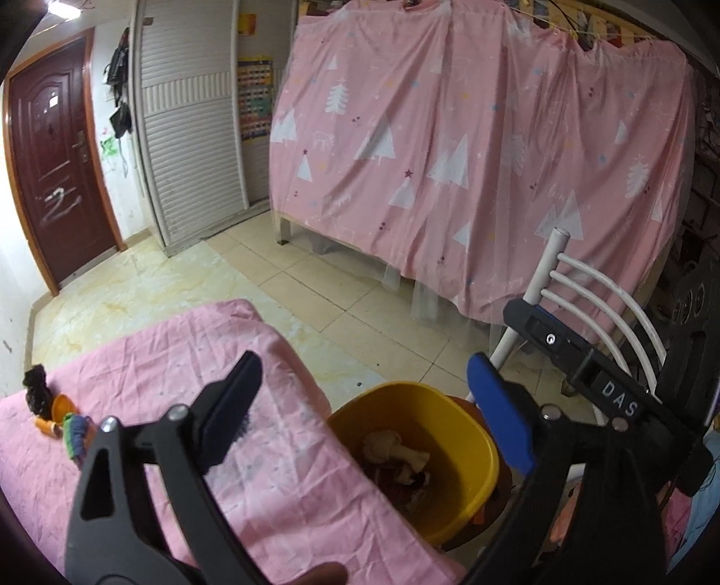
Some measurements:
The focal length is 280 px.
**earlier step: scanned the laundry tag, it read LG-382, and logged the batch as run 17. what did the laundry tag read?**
LG-382

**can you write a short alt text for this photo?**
a gripper's-eye view of a tiled room with pink fabrics, a door and a white metal-framed chair.

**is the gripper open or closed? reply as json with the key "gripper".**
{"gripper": "open"}

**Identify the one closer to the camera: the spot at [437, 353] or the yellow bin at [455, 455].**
yellow bin at [455, 455]

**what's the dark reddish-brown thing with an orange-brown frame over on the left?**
it's a closed door.

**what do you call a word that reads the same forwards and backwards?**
a palindrome

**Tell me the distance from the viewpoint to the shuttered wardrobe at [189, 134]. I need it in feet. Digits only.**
4.5

